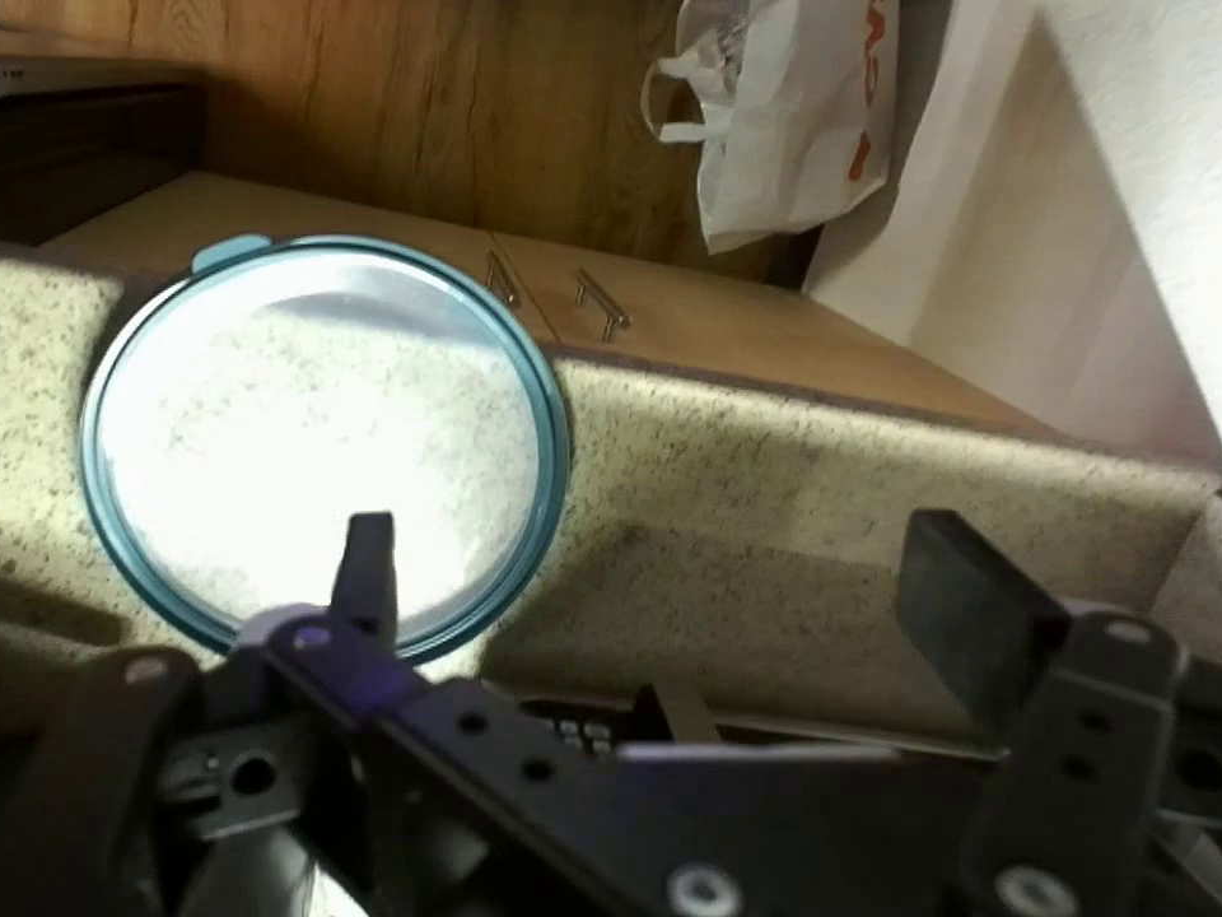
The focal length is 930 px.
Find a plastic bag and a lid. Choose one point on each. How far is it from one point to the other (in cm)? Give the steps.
Plastic bag: pixel (787, 61), depth ≈ 104.5 cm
Lid: pixel (323, 386), depth ≈ 57.6 cm
Gap across the image ≈ 59.5 cm
Depth gap = 104.5 - 57.6 = 46.9 cm
Distance = sqrt(gap across the image^2 + depth gap^2) = sqrt(59.5^2 + 46.9^2) = 75.8 cm
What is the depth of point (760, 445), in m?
0.621
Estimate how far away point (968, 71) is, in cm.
102.7
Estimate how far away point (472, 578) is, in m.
0.640
